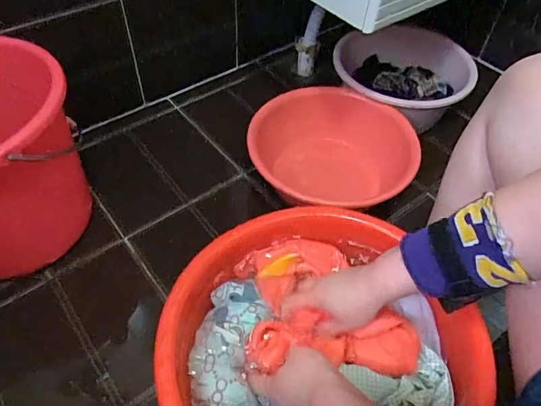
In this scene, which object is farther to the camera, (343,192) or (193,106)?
(193,106)

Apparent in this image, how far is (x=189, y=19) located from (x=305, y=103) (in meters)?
0.43

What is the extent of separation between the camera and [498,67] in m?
1.24

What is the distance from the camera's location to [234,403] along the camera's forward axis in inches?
17.85

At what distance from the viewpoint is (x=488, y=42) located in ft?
3.91

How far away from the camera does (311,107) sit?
3.370 feet

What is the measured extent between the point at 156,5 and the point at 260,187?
57.1cm

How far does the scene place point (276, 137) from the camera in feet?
3.34

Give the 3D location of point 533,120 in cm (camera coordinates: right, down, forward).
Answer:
(28.8, -9.0, 47.0)

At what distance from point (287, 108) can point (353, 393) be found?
0.75m

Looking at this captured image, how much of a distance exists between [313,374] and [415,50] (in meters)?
0.99

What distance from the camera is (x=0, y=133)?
2.281ft

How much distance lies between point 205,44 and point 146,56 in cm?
18.9

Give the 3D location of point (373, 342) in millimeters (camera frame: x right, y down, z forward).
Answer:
(116, 157, 483)

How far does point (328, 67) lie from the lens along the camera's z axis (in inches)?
52.24

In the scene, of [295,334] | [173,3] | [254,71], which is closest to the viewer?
[295,334]

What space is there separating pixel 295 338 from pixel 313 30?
3.085ft

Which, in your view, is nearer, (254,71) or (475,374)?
(475,374)

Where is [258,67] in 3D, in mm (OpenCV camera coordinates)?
(-38, -407, 1292)

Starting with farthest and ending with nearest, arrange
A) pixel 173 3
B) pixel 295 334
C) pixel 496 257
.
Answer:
pixel 173 3, pixel 295 334, pixel 496 257

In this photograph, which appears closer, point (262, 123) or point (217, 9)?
point (262, 123)

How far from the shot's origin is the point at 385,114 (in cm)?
102.7

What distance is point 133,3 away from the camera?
1108mm
